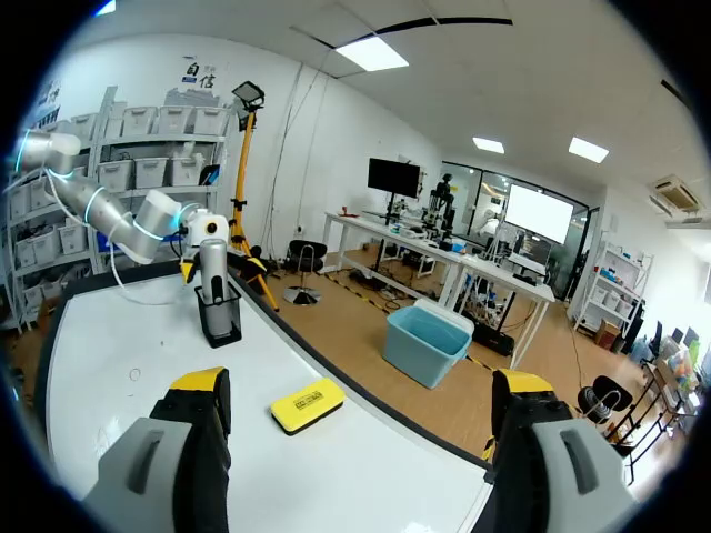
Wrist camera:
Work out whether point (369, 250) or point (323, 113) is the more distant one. Point (369, 250).
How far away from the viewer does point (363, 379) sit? Around 1.38 m.
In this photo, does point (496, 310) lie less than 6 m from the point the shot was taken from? Yes.
